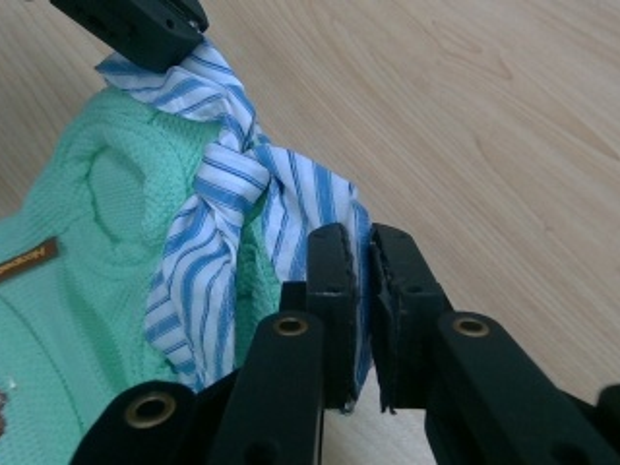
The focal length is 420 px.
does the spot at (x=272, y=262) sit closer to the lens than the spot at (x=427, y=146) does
Yes.
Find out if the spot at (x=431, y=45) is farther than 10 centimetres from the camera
Yes.
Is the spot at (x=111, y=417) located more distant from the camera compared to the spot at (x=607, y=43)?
No.
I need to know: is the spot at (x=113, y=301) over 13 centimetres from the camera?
Yes.
